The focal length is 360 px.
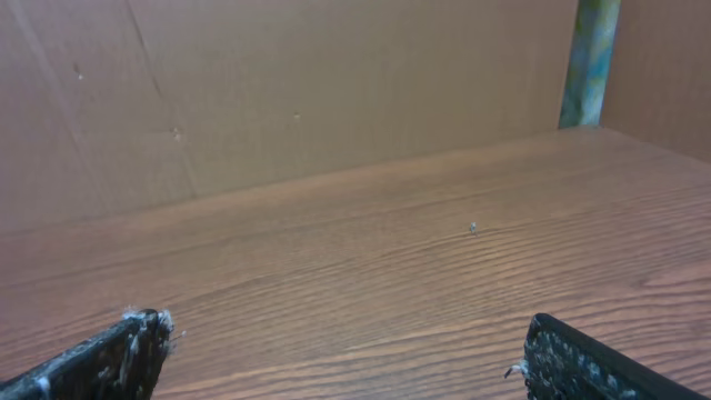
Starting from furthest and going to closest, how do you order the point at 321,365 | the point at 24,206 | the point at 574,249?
the point at 24,206 → the point at 574,249 → the point at 321,365

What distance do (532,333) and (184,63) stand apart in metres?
0.572

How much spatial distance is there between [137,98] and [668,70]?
789 mm

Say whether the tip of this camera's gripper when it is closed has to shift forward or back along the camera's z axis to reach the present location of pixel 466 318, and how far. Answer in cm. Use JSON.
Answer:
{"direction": "forward", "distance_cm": 22.1}

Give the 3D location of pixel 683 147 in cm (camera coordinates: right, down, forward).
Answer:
(49.0, -7.6, 52.7)

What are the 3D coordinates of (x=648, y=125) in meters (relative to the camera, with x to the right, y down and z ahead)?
(0.477, -0.118, 0.575)

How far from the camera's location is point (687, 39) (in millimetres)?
495

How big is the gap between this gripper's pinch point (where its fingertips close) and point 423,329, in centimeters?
23.9

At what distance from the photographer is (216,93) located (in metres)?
0.552

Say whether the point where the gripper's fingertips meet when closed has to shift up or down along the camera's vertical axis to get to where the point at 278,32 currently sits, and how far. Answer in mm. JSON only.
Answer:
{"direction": "up", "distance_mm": 279}

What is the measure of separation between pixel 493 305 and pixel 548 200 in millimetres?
212

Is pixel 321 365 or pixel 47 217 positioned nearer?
pixel 321 365

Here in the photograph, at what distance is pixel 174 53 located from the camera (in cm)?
51.9

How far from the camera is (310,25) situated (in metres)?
0.532

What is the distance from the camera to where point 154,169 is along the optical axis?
23.12 inches

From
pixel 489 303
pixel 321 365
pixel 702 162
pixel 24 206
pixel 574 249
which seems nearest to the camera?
pixel 321 365

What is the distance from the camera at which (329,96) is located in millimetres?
583

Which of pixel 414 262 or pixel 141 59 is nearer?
pixel 414 262

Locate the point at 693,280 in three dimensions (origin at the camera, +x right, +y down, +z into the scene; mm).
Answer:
(304, 73, 318)

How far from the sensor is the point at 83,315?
1.265ft

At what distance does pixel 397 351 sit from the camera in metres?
0.295

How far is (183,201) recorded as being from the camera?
2.016 ft

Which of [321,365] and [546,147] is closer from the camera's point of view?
[321,365]

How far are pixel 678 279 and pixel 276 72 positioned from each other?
0.542 metres

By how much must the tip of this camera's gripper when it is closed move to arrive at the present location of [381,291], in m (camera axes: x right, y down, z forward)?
(0.029, 0.058, 0.264)

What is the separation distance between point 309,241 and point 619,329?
321mm

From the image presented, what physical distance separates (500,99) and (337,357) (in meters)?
0.527
